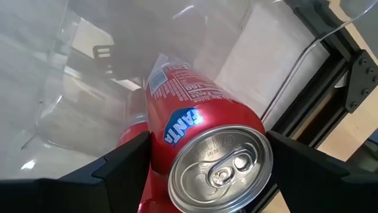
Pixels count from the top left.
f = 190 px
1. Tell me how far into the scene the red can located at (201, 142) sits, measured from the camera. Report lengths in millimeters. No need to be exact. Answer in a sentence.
Judging by eye, the red can located at (201, 142) is 82 millimetres from the camera.
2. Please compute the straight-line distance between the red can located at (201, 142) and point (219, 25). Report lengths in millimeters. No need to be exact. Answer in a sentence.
The real-world distance between the red can located at (201, 142) and point (219, 25) is approximately 146 millimetres.
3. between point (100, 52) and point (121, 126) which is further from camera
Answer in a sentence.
In this photo, of point (100, 52) and point (121, 126), the more distant one is point (121, 126).
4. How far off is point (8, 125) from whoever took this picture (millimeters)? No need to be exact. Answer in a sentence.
The camera sees point (8, 125) at a depth of 174 millimetres.
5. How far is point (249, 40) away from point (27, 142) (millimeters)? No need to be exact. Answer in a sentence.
Going straight from point (249, 40) to point (27, 142) covers 246 millimetres.
